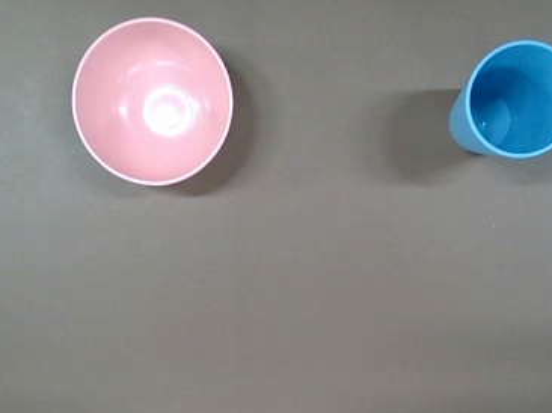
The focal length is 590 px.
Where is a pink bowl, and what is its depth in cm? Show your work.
Pixel: (151, 83)
Edges: (153, 18), (153, 184)
Size in the image = 184 - 18 = 166 px
Physical size ~ 13.6 cm
Depth = focal length * physical size / size in the image = 590 * 13.6 / 166 = 48.3 cm
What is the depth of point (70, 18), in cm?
52.8
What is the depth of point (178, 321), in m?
0.560
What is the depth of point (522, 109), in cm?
49.6
